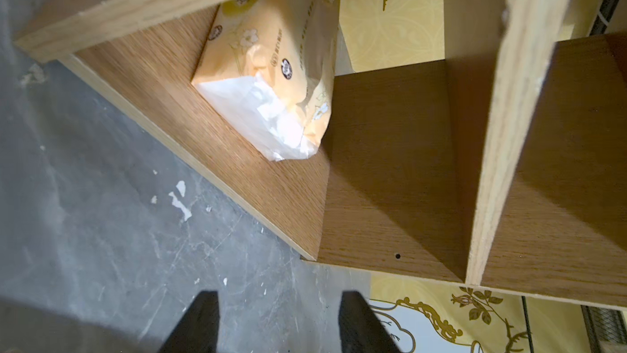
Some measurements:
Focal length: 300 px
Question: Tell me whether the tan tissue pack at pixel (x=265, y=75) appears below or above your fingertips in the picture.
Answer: above

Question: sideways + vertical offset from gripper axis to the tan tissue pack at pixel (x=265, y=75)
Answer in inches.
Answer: 0.2 left / 1.7 up

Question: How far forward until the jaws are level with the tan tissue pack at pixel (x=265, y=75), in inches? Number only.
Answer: 3.8

